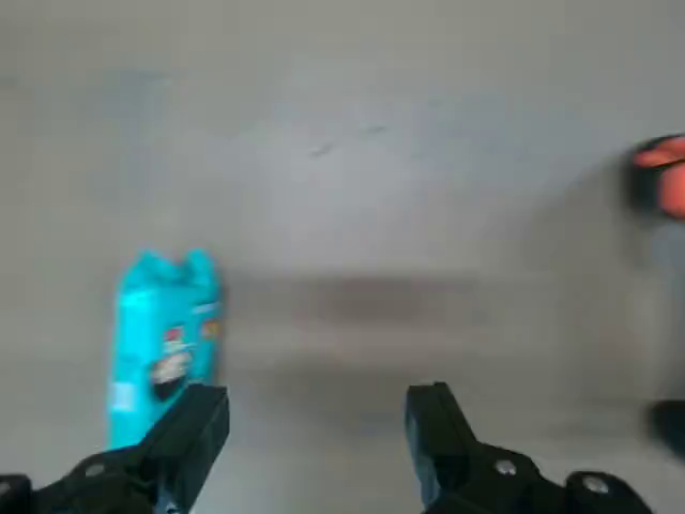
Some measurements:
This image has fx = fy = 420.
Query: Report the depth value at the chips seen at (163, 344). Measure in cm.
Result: 22.4cm
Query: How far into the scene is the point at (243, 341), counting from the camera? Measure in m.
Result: 0.267m
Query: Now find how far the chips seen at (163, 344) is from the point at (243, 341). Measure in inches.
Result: 2.2in
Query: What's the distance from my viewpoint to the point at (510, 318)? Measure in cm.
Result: 26.5cm
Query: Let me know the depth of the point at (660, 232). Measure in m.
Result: 0.260m
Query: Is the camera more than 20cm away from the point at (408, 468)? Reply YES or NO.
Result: YES
